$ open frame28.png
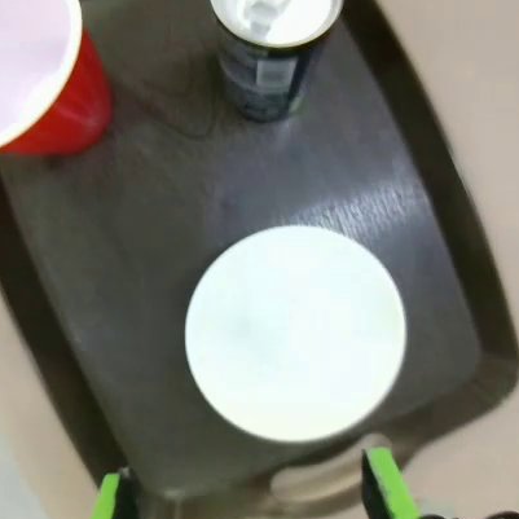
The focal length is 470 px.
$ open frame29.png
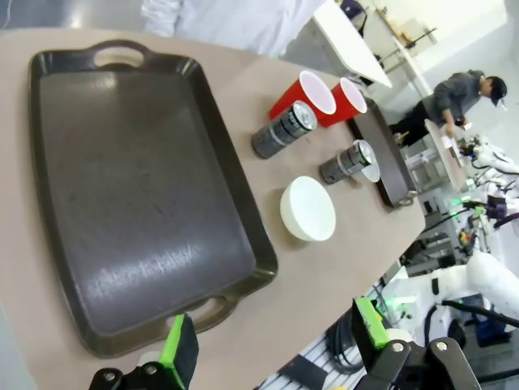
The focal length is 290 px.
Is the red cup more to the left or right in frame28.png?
Left

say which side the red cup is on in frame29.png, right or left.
Right

